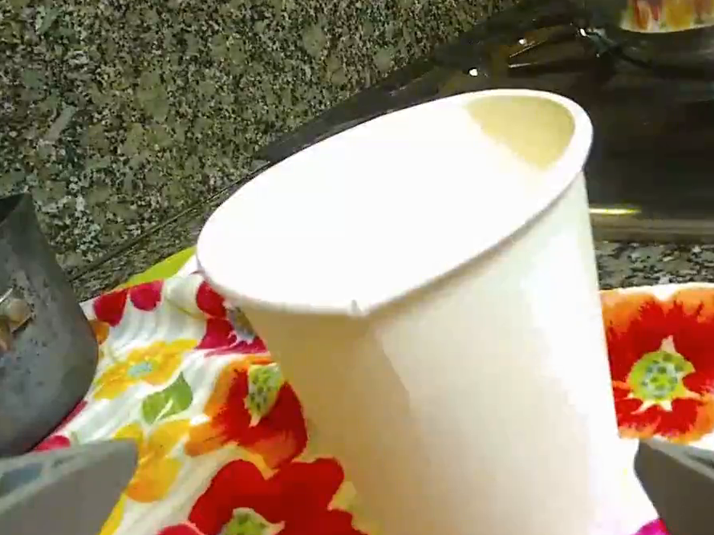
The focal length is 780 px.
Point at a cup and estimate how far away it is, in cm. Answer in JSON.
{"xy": [387, 356], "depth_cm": 13.0}
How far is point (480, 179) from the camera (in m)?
0.184
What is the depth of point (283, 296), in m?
0.130
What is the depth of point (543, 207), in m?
0.127
